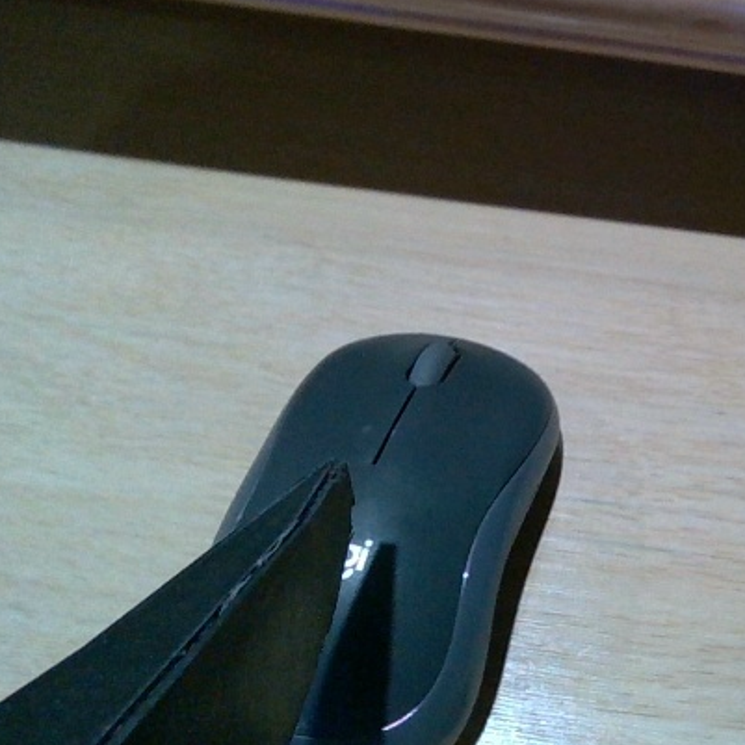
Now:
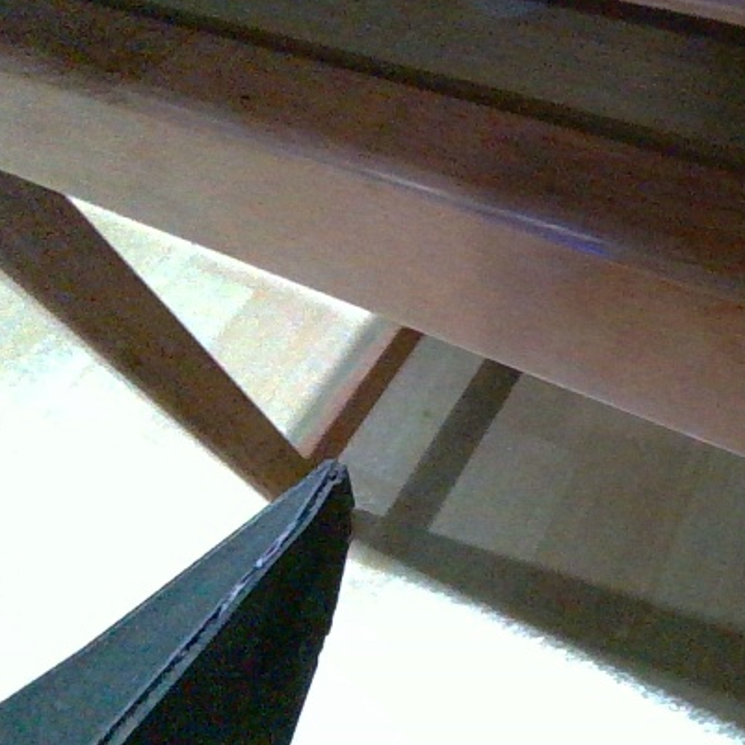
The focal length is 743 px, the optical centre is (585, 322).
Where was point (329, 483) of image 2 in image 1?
on the gripper
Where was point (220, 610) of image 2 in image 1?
on the gripper
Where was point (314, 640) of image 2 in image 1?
on the gripper
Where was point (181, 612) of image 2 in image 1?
on the gripper
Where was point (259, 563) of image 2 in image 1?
on the gripper
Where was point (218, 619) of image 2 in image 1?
on the gripper
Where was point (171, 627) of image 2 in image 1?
on the gripper
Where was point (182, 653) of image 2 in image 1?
on the gripper
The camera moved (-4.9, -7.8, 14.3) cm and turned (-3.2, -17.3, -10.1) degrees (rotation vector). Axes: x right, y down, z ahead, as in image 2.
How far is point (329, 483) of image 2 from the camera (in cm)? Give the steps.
Same point in image 1: it moves with the camera, so can't triangulate
Depth ≈ 9.2 cm
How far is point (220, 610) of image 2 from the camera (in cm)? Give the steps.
Same point in image 1: it moves with the camera, so can't triangulate
Depth ≈ 7.0 cm
